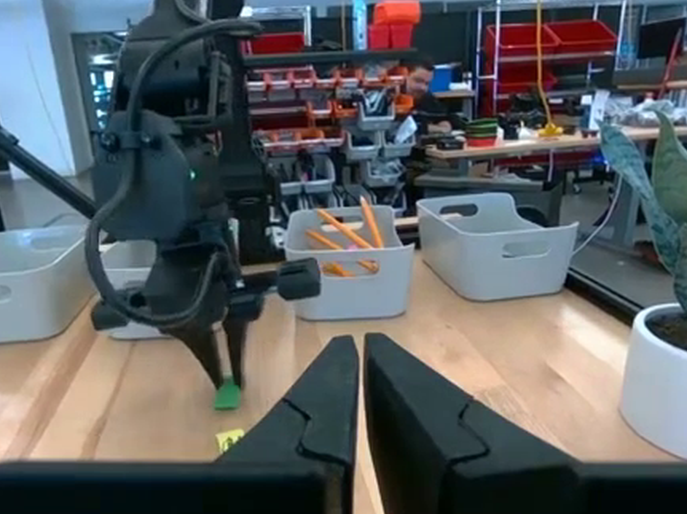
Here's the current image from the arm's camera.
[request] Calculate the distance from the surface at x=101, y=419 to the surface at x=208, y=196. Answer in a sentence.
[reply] The 3D distance between the surface at x=101, y=419 and the surface at x=208, y=196 comes to 0.21 metres.
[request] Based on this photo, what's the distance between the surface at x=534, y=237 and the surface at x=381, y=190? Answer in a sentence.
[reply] The estimated distance from the surface at x=381, y=190 to the surface at x=534, y=237 is 1.86 metres.
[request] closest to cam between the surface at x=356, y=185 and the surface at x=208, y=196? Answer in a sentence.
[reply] When the surface at x=356, y=185 and the surface at x=208, y=196 are compared by distance to the camera, the closer is the surface at x=208, y=196.
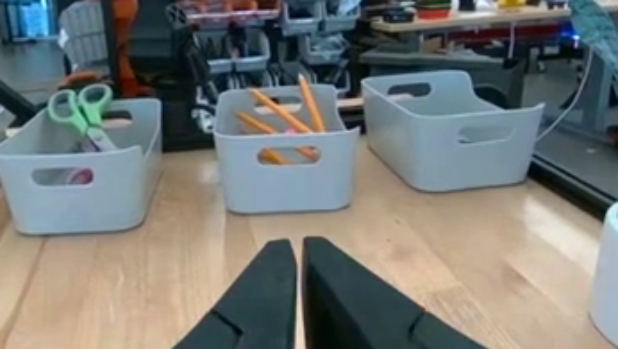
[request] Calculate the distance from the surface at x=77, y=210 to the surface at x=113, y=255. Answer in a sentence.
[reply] The 3D distance between the surface at x=77, y=210 and the surface at x=113, y=255 comes to 0.06 metres.
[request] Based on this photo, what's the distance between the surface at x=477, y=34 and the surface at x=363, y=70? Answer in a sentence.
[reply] The estimated distance from the surface at x=363, y=70 to the surface at x=477, y=34 is 0.68 metres.
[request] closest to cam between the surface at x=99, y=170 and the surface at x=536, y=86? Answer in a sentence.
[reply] When the surface at x=99, y=170 and the surface at x=536, y=86 are compared by distance to the camera, the closer is the surface at x=99, y=170.
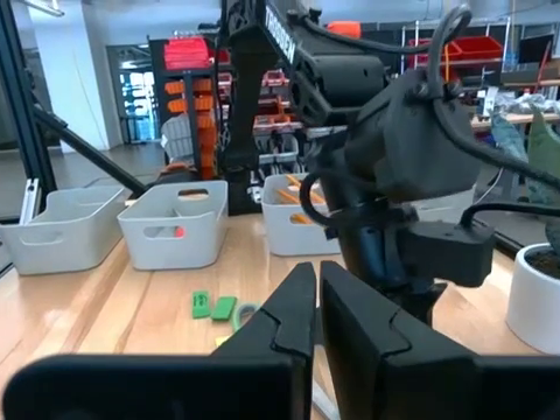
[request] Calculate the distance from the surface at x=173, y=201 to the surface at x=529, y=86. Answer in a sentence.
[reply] The 3D distance between the surface at x=173, y=201 and the surface at x=529, y=86 comes to 3.66 metres.
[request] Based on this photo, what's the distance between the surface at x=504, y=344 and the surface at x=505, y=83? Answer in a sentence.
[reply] The estimated distance from the surface at x=505, y=83 to the surface at x=504, y=344 is 3.80 metres.
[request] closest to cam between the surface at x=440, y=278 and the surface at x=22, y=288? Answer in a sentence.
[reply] When the surface at x=440, y=278 and the surface at x=22, y=288 are compared by distance to the camera, the closer is the surface at x=440, y=278.
